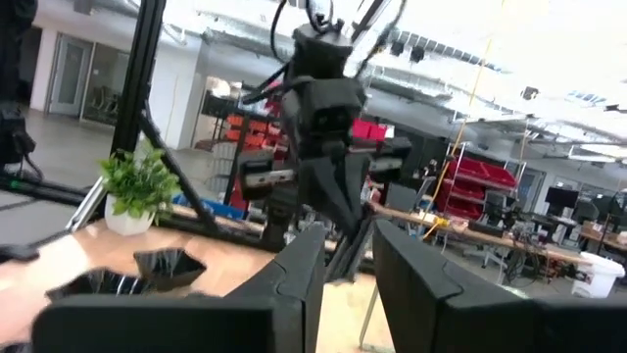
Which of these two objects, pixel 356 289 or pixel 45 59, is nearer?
pixel 356 289

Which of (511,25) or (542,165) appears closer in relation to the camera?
(511,25)

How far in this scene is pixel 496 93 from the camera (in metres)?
4.581

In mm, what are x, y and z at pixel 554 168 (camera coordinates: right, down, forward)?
(3569, -150, 4642)

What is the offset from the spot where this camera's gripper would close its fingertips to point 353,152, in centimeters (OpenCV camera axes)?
(2.8, -4.5, 21.3)

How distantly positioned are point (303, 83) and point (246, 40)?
15.544 feet

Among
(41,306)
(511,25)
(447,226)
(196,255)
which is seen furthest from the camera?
(511,25)

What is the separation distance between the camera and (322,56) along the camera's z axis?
32.0 cm

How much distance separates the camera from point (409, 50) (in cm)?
423.0

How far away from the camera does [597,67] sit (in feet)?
11.683

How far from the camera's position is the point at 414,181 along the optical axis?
2.565 m

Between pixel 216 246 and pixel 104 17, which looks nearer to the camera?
pixel 216 246

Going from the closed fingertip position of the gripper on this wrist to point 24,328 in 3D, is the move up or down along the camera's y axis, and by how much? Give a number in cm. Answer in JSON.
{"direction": "down", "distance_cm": 14.6}

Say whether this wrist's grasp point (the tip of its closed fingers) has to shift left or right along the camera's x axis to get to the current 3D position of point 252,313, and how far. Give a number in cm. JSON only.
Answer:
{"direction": "left", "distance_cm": 1.7}

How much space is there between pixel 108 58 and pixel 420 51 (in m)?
4.311

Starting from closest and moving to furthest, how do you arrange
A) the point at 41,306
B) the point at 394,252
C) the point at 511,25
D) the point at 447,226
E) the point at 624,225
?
the point at 394,252 → the point at 41,306 → the point at 447,226 → the point at 511,25 → the point at 624,225

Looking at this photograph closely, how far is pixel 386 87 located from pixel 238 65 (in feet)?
7.198

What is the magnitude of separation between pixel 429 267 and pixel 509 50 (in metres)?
4.544

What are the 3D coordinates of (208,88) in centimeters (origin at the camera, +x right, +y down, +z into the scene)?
(-157.5, -131.9, 463.4)

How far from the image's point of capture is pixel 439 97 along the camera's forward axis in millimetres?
4634

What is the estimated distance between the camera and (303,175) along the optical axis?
0.308 metres

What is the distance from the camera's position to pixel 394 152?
33.9 cm

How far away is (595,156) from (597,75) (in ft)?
4.981

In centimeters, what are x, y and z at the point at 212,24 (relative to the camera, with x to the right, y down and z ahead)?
(-146.9, -219.9, 446.9)

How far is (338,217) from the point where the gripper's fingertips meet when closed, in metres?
0.182

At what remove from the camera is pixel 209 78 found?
462.1 cm

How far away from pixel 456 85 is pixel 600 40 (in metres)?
1.606
